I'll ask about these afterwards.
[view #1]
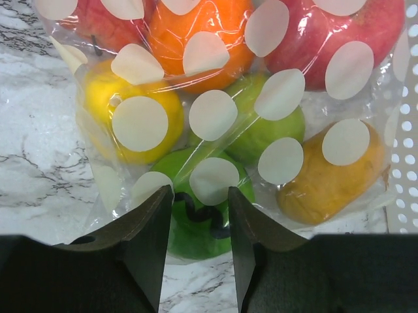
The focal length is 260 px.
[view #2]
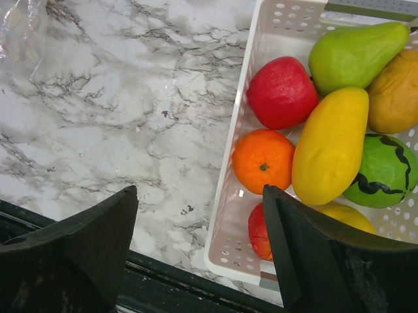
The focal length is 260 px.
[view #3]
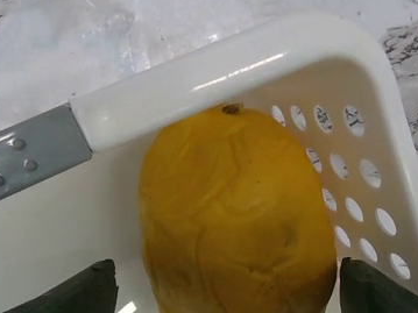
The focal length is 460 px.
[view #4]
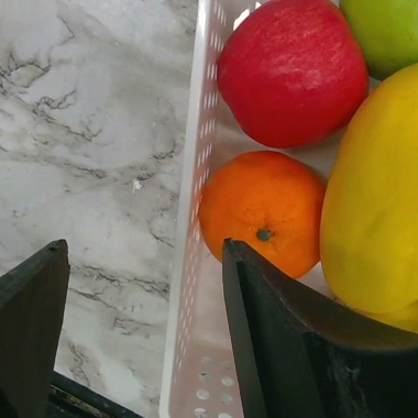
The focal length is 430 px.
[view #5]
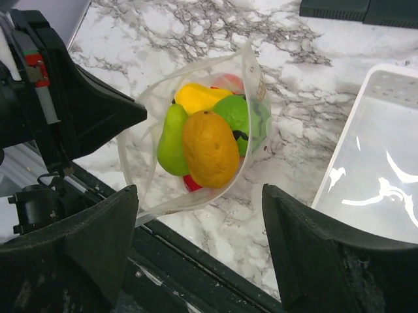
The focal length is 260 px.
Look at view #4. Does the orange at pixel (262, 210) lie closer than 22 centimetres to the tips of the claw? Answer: yes
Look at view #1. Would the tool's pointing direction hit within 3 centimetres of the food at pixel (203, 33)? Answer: no
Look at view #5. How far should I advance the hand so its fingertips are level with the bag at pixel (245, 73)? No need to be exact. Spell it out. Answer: thirteen centimetres
